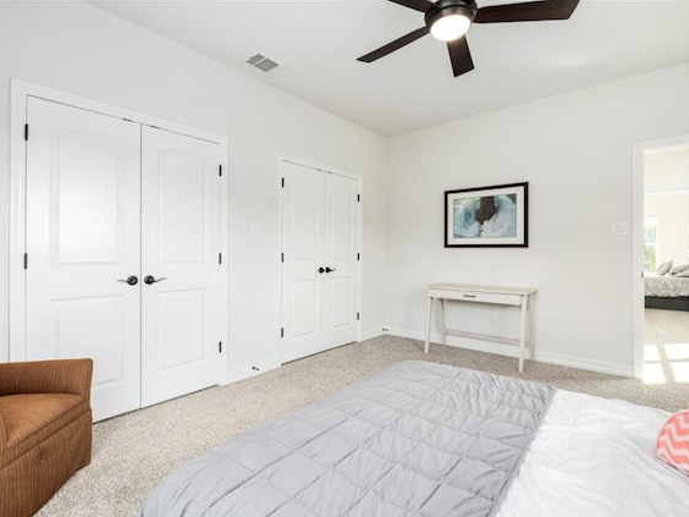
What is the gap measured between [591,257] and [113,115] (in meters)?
4.31

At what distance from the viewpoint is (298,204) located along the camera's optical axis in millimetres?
3880

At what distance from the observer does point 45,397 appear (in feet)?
5.70

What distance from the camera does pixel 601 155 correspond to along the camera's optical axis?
11.5 feet

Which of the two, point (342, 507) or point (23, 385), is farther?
point (23, 385)

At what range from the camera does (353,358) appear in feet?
12.9

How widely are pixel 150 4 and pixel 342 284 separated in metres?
3.14

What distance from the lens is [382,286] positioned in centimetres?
509

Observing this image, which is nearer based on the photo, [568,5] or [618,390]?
[568,5]

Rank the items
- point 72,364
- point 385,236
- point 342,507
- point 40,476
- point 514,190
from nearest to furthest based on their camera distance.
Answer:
point 342,507 → point 40,476 → point 72,364 → point 514,190 → point 385,236

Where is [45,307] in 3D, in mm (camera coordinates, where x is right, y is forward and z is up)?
(-1864, 2237, -306)

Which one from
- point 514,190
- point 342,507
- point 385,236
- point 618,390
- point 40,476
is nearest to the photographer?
point 342,507

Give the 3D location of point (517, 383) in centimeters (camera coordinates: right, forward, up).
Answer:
(78, 162, -56)

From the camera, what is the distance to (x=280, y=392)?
2951 millimetres

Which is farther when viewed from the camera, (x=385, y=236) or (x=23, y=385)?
(x=385, y=236)

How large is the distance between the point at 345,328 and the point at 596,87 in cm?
365

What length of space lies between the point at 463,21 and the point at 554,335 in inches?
125

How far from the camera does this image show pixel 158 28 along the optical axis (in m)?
2.66

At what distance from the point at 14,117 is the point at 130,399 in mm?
1945

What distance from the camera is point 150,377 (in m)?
2.71

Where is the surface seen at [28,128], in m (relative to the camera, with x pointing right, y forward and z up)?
(-1.91, 2.17, 0.78)

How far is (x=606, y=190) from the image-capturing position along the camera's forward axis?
3477mm

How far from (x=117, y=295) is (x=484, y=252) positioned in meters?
3.68
